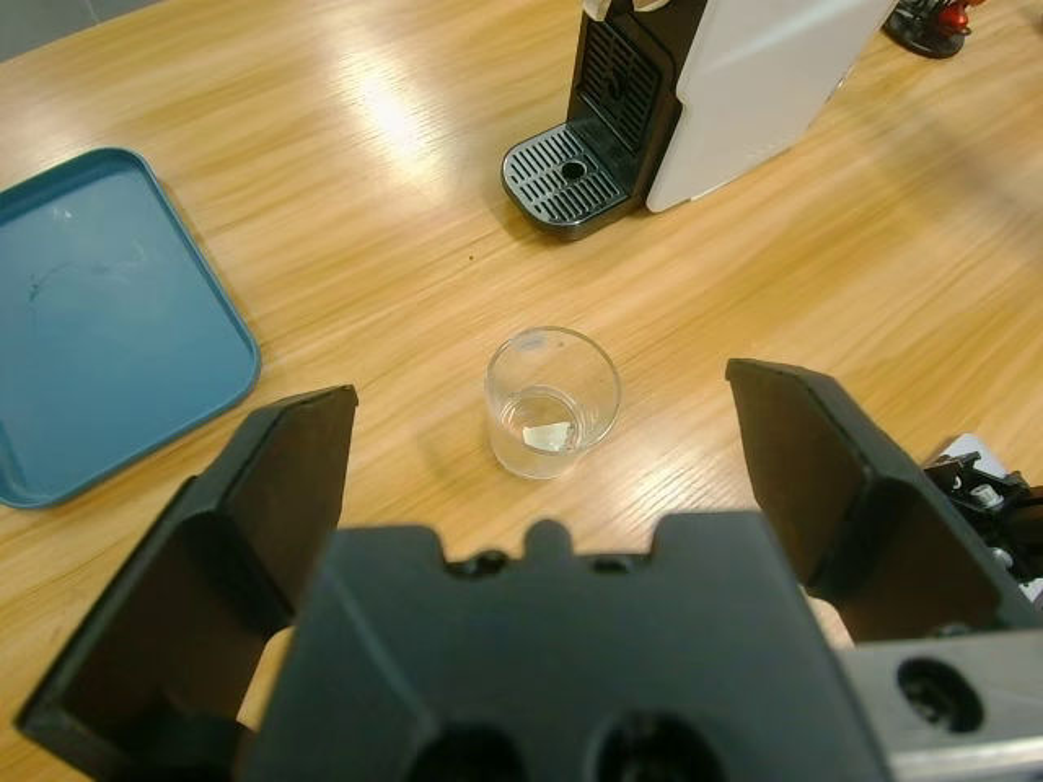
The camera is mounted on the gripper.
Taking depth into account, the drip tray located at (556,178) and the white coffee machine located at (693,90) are 11 cm apart.
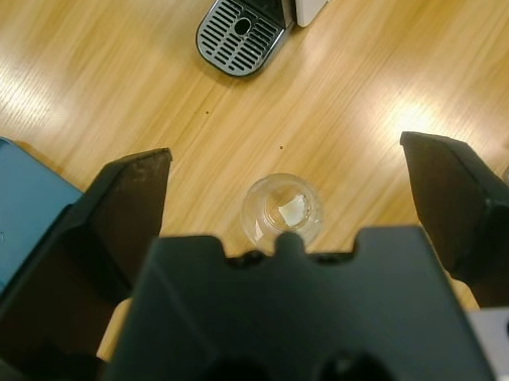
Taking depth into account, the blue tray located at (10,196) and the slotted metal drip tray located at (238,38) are 34 cm apart.
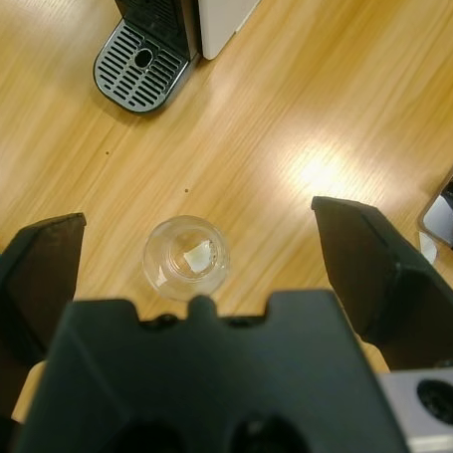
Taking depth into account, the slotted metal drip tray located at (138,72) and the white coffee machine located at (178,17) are 8 cm apart.
